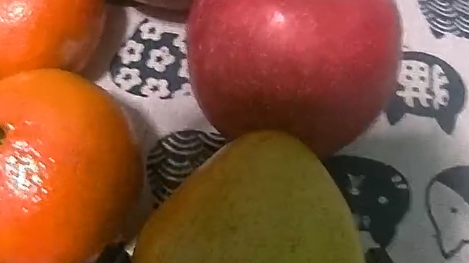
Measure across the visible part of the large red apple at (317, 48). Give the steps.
True size ≈ 6.3 cm
Edge pixels: (187, 22), (399, 65)
Apparent size = √((399 - 187)² + (65 - 22)²) = 216 px
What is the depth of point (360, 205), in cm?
14.7
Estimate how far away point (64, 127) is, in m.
0.111
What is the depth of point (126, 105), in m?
0.169
